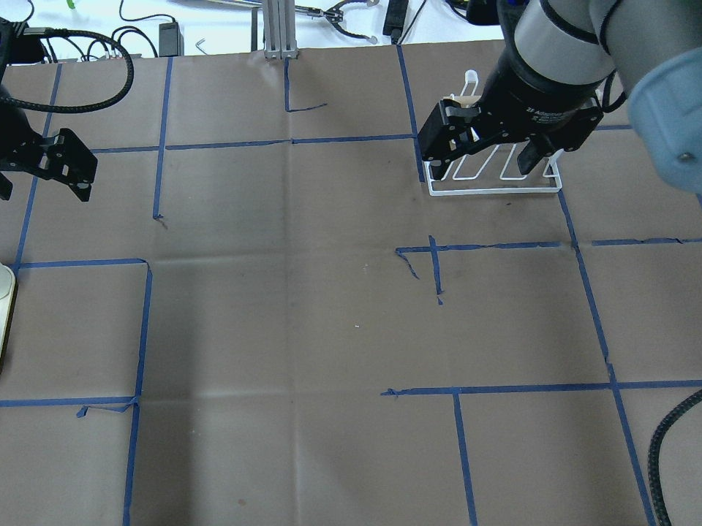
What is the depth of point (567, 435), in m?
0.74
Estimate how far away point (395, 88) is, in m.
1.03
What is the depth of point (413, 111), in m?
0.99
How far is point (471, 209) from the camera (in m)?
0.90
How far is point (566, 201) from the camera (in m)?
0.90
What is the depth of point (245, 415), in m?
0.78
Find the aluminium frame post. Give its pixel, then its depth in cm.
(278, 16), 97.5 cm
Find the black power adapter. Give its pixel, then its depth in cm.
(172, 42), 119.4 cm
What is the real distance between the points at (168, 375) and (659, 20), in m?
0.73
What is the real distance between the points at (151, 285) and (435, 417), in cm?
50.5
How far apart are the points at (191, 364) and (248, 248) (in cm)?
22.4
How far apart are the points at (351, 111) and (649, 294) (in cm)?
60.1
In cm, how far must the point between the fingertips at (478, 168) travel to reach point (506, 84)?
15.4
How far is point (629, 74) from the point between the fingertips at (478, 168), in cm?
27.9
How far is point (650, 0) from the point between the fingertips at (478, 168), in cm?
29.2
